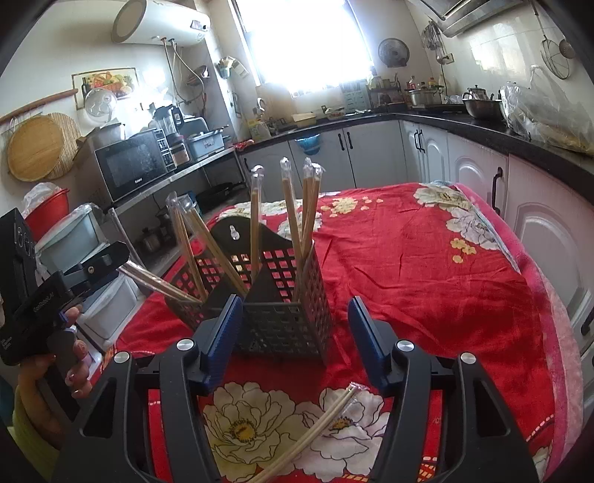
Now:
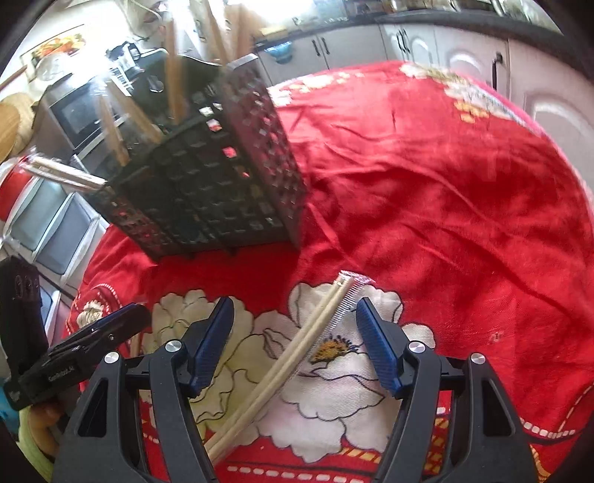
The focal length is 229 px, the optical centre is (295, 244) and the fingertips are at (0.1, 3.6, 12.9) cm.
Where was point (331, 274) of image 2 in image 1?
[345, 384]
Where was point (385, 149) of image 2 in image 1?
[389, 300]
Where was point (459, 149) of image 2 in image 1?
[440, 300]
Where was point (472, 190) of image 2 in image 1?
[441, 331]
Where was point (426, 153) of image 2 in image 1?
[416, 305]
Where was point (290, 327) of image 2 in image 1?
[319, 411]
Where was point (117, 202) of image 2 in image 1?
[197, 315]
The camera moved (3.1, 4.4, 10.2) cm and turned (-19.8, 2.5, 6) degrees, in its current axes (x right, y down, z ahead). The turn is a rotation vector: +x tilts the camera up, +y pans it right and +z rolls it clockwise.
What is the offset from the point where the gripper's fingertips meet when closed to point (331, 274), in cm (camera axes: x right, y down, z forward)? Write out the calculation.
Same point in image 1: (345, 384)
Lens distortion: too large to triangulate
Depth: about 13.7 cm
Right of the camera = (x - centre x) * depth / focal length = (331 - 295) * 13.7 / 229 = 2.2 cm
Down from the camera = (y - centre y) * depth / focal length = (274 - 244) * 13.7 / 229 = 1.8 cm
Offset = (right, down, depth) - fingertips = (2.2, 1.8, 13.7) - (0.1, 3.6, 12.9) = (2.1, -1.8, 0.8) cm
Would closing now pinch that exact spot? maybe
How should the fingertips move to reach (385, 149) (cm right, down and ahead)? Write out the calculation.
Same point in image 1: (389, 300)
Lens distortion: too large to triangulate
Depth: about 17.0 cm
Right of the camera: about 7.7 cm
Down from the camera: about -8.0 cm
Offset = (right, down, depth) - fingertips = (7.7, -8.0, 17.0) - (0.1, 3.6, 12.9) = (7.6, -11.6, 4.1) cm
Would closing now pinch that exact spot? no
